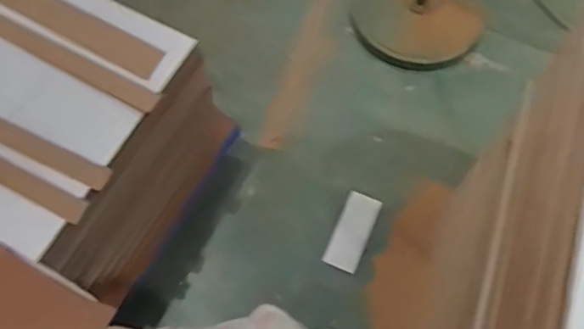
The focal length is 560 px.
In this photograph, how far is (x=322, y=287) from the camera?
1.375m

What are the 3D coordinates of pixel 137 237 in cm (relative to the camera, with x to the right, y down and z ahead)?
(-34.2, 16.2, 122.7)

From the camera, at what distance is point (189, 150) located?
128.1cm

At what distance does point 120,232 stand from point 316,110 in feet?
2.382

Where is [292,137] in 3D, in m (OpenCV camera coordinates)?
(0.001, -0.077, 1.606)

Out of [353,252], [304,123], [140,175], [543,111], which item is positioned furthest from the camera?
[304,123]

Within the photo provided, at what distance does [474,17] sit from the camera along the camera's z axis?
1654 mm

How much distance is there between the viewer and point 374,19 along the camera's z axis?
68.86 inches

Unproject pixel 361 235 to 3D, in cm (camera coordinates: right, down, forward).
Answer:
(18.0, 18.4, 144.5)

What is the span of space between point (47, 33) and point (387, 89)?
963 millimetres

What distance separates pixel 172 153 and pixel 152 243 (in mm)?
227

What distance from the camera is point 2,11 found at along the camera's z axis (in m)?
1.201

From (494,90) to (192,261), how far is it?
0.982 meters

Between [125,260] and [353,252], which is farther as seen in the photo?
[353,252]

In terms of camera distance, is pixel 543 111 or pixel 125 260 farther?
pixel 125 260

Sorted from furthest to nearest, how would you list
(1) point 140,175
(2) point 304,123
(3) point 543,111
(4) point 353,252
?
1. (2) point 304,123
2. (4) point 353,252
3. (1) point 140,175
4. (3) point 543,111

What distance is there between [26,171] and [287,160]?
72.2cm

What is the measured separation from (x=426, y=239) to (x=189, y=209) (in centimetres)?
59.7

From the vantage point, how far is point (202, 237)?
145.0 cm

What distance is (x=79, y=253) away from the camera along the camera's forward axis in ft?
3.468

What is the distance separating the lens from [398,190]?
149.9cm

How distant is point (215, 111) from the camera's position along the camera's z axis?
52.21 inches

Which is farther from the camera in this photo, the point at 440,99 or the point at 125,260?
the point at 440,99
